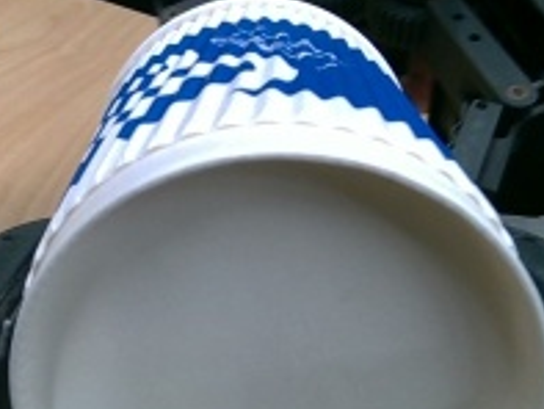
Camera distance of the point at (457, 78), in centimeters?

~18.6 cm.

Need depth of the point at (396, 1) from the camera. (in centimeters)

~19.7 cm.

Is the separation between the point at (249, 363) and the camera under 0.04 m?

No.

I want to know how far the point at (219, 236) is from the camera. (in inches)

~2.5 in.

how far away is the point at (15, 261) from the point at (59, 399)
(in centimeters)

~2.1 cm.

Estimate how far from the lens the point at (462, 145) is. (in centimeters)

~16.4 cm.

